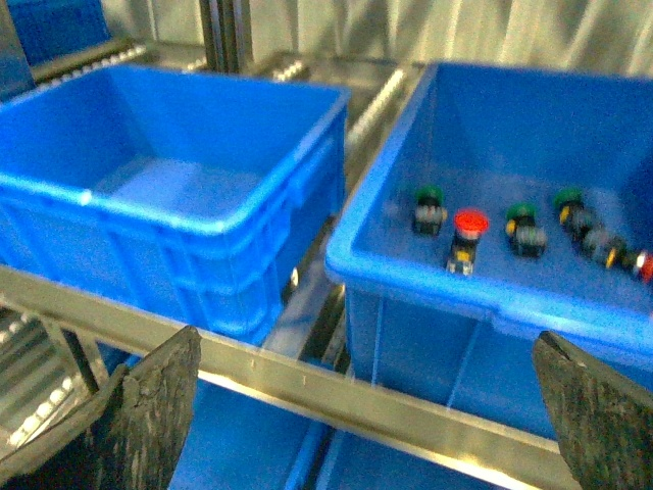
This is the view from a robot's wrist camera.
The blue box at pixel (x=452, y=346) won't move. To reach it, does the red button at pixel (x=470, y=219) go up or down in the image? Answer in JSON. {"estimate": "down"}
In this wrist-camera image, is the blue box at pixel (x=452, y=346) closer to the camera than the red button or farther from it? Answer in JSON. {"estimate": "closer"}
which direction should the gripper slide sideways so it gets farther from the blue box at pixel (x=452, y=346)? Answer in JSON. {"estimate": "left"}
